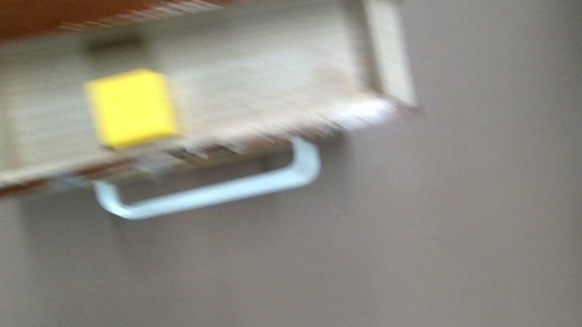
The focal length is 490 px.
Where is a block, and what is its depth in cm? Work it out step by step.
Position in the image: (133, 108)
Endpoints: (124, 72), (141, 144)
Size in the image = sqrt((141 - 124)^2 + (144 - 72)^2) = 74 px
Real size: about 5.6 cm
Distance = focal length * real size / size in the image = 490 * 5.6 / 74 = 37.1 cm
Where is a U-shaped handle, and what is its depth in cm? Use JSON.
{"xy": [216, 193], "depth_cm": 39.6}
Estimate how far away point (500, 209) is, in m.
0.564
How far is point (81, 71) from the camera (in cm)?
40.4
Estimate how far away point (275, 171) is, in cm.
54.1
